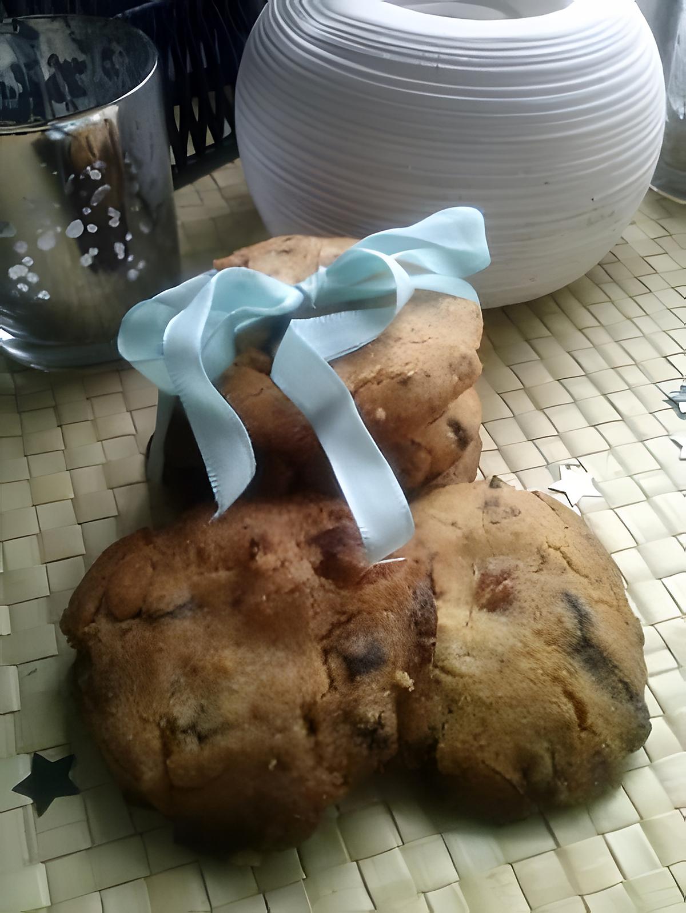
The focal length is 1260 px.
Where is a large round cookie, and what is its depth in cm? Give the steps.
Pixel: (247, 665)
Opposite edges: (99, 745), (423, 572)
Apparent size = √((423 − 99)² + (745 − 572)²) = 367 px
Actual size ≈ 7.7 cm
Distance = focal length × actual size ÷ apparent size = 1260 × 7.7 ÷ 367 = 26.4 cm
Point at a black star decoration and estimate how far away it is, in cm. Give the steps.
Pixel: (47, 781)
Opposite edges: (22, 795), (73, 761)
Apparent size = √((73 − 22)² + (795 − 761)²) = 61 px
Actual size ≈ 1.3 cm
Distance = focal length × actual size ÷ apparent size = 1260 × 1.3 ÷ 61 = 26.9 cm
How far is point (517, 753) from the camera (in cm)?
26.3
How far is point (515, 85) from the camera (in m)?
0.329
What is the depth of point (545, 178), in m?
0.342
